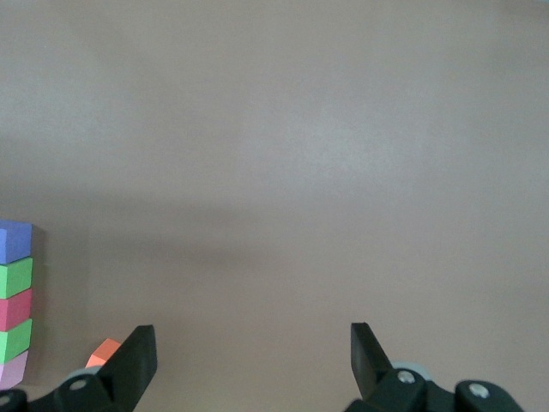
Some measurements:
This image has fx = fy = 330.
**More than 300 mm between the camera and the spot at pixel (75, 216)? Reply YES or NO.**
YES

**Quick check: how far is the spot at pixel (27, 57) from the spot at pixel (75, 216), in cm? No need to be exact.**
30 cm

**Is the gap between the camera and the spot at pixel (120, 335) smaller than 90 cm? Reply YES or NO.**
YES

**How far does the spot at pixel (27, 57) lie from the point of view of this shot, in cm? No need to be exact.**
60 cm

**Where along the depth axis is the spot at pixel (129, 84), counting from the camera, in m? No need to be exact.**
0.60 m

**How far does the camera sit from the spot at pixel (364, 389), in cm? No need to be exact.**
13 cm

